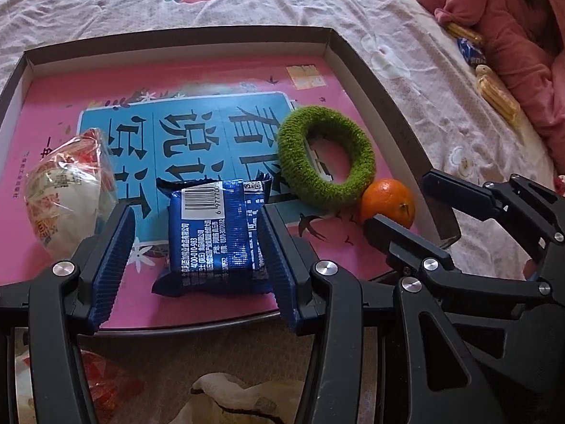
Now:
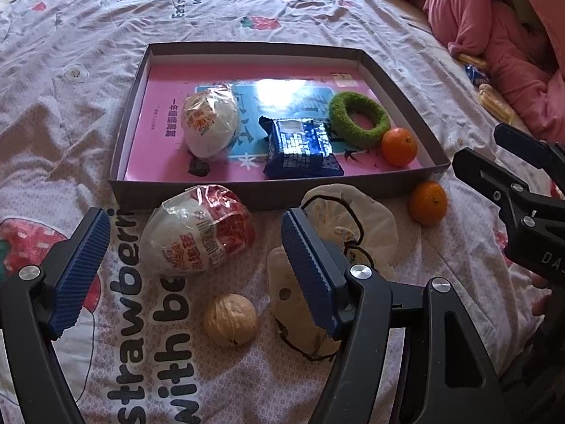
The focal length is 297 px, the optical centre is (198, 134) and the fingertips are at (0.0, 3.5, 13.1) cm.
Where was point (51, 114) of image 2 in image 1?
out of view
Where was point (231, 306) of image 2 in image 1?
out of view
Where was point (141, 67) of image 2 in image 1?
[8, 91]
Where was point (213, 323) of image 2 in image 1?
out of view
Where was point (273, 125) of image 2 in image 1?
[174, 201]
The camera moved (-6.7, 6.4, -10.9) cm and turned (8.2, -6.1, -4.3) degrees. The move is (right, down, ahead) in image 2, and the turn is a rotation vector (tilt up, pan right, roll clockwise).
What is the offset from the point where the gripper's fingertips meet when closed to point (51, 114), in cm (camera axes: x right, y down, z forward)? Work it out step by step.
Match in image 1: out of view, so can't triangulate
Estimated depth ~ 29.1 cm
Right of the camera ~ -15.8 cm
Down from the camera ~ -2.2 cm
From the fingertips = (right, down, depth) - fingertips = (-15.8, -2.2, 29.1) - (0.0, 3.5, 13.1) = (-15.8, -5.7, 16.0) cm
If I closed now, would that point be between the fingertips? no
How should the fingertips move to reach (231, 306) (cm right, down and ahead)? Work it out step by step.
Match in image 1: out of view, so can't triangulate
Estimated depth ~ 15.2 cm
Right of the camera ~ 1.9 cm
Down from the camera ~ 10.1 cm
From the fingertips = (right, down, depth) - fingertips = (1.9, 10.1, 15.2) - (0.0, 3.5, 13.1) = (1.9, 6.6, 2.1) cm
If I closed now, would that point be between the fingertips? no
